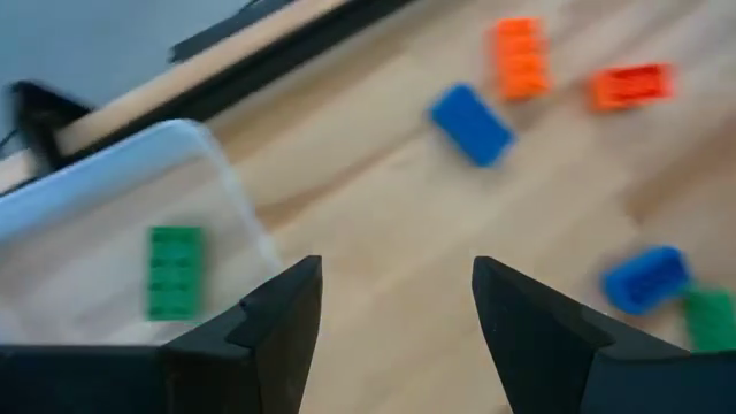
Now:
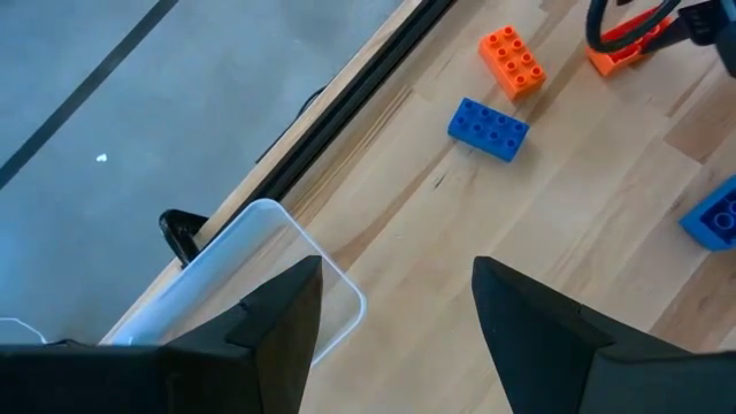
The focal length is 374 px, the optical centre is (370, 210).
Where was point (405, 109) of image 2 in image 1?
[391, 66]
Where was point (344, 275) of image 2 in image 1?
[265, 237]
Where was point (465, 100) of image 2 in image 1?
[458, 84]
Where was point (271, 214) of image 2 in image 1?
[189, 141]
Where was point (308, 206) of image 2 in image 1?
[238, 143]
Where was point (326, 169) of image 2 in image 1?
[275, 104]
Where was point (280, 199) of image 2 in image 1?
[203, 122]
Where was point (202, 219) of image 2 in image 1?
[84, 111]
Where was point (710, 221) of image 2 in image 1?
[629, 283]
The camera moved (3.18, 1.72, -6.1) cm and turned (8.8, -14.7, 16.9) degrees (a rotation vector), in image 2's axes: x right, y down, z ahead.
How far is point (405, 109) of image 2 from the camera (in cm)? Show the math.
In image 1: (391, 66)
Lens distortion: small
Without the rotation = (391, 66) rotated by (-8.8, 14.7, -16.9) degrees = (451, 111)
Parallax in x = 451 - 405 = 46 px
Pixels from centre = 451 - 370 = 81 px
Depth = (focal length * move right - pixels from centre * move ahead) / parallax = (374 * 3.18 - 81 * (-6.1)) / 46 = (1189.32 - (-494.1)) / 46 = 1683.42 / 46 = 36.6 cm
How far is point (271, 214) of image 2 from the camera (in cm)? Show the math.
In image 1: (189, 141)
Lens distortion: small
Without the rotation = (189, 141) rotated by (-8.8, 14.7, -16.9) degrees = (293, 239)
Parallax in y = 239 - 214 = 25 px
Pixels from centre = 239 - 210 = 29 px
Depth = (focal length * move down - pixels from centre * move ahead) / parallax = (374 * 1.72 - 29 * (-6.1)) / 25 = (643.28 - (-176.9)) / 25 = 820.18 / 25 = 32.8 cm
